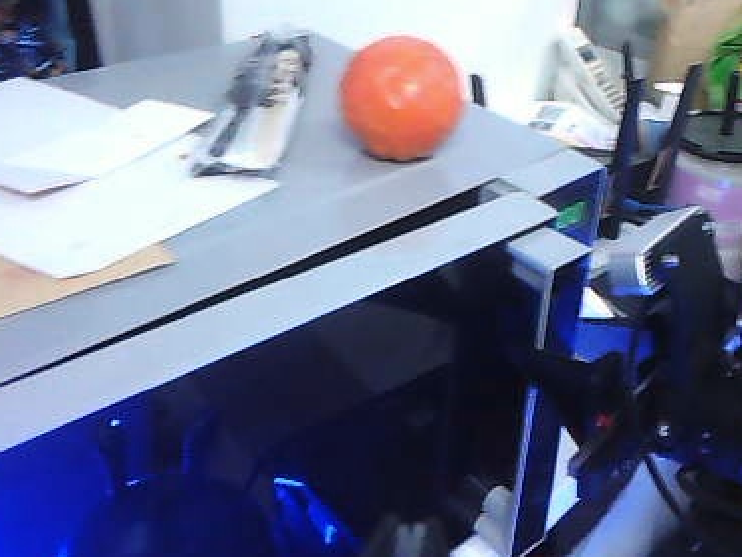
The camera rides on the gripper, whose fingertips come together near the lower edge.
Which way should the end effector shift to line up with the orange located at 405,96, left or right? left
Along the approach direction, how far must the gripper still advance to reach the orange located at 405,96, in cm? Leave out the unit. 41.0
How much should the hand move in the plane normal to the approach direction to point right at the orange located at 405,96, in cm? left 4.7 / down 13.2
